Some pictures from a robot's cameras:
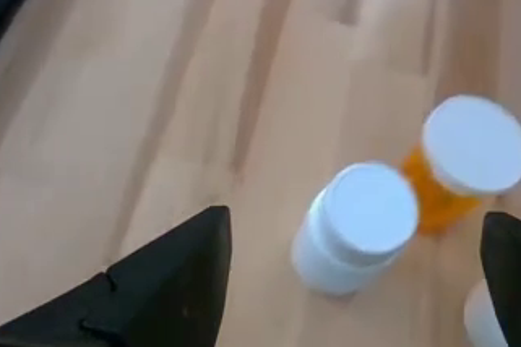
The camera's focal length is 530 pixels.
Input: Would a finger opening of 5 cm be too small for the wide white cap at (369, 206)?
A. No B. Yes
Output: A. No
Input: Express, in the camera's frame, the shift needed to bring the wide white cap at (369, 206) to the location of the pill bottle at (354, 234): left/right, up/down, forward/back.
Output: left by 0.6 cm, down by 0.9 cm, back by 0.5 cm
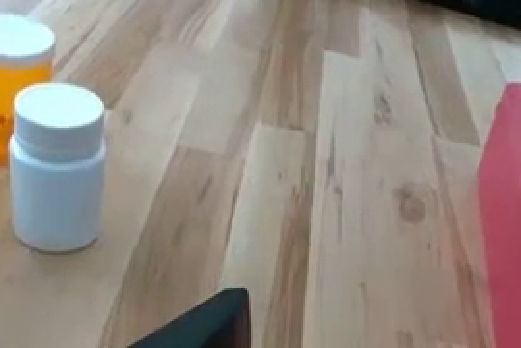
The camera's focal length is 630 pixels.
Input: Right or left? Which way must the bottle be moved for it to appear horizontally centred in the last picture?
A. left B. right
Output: B. right
